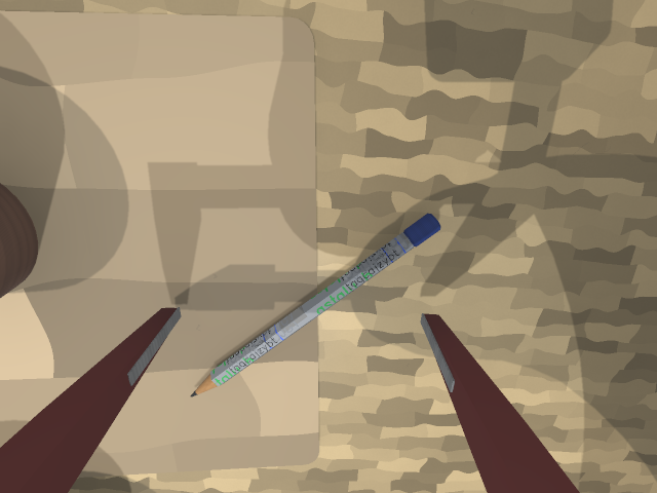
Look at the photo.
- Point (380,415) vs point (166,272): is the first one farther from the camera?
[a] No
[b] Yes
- b
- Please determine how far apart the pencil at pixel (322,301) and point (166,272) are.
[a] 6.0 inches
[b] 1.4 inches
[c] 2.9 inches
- c
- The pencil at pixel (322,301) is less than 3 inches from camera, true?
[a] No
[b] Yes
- a
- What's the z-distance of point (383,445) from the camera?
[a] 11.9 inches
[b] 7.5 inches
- b
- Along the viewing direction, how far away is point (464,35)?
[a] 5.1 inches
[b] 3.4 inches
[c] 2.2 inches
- a
